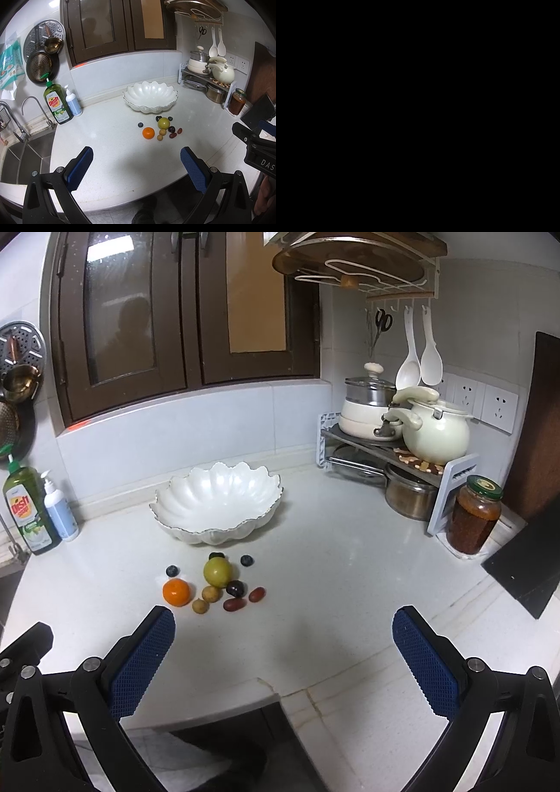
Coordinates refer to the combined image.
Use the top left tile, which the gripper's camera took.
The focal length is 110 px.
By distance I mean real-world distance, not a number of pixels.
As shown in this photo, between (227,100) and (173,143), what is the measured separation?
0.425m

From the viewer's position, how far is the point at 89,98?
23.63 inches

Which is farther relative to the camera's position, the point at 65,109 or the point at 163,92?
the point at 163,92

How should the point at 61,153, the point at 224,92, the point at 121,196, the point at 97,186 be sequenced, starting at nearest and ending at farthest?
the point at 121,196 → the point at 97,186 → the point at 61,153 → the point at 224,92

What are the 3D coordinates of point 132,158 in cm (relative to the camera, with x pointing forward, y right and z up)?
(33.6, -1.3, -13.8)

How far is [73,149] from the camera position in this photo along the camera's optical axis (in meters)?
0.372

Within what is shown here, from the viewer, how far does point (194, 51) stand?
1.711 feet

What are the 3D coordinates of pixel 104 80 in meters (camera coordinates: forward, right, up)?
(0.586, -0.191, 0.216)

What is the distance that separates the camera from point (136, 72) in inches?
24.84

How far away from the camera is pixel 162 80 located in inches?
28.76

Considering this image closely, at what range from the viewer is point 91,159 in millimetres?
98

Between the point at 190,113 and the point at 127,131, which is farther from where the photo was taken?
the point at 190,113

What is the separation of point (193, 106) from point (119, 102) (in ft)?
1.373

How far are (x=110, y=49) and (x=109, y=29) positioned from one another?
0.141m

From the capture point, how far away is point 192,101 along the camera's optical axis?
56.2cm

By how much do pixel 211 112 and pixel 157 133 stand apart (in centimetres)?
34.7

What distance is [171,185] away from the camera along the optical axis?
0.874 ft
